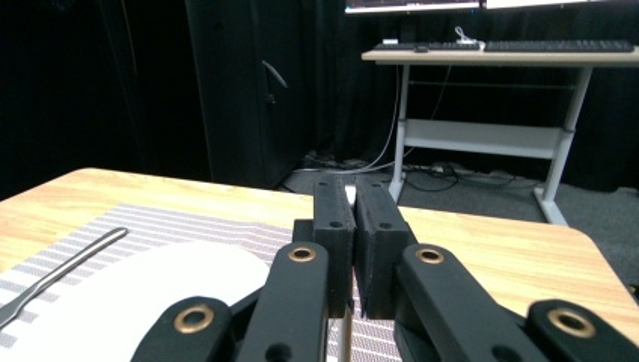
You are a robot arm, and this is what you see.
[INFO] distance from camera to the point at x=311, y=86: 204 centimeters
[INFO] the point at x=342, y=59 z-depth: 192 centimeters
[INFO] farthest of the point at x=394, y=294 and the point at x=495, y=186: the point at x=495, y=186
